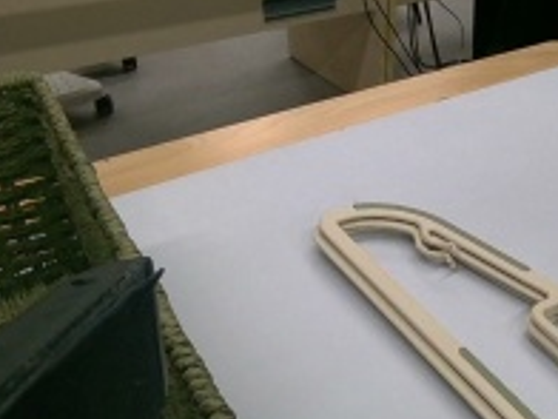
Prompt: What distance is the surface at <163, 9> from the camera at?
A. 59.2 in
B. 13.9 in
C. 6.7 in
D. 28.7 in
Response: A.

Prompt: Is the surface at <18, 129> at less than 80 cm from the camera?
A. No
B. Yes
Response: B.

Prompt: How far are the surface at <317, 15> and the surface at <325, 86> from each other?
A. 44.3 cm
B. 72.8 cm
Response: A.

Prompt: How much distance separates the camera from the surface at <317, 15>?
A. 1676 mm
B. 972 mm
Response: A.

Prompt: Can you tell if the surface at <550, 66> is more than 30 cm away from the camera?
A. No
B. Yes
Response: B.

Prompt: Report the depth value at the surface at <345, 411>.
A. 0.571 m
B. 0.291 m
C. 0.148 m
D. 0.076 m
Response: B.

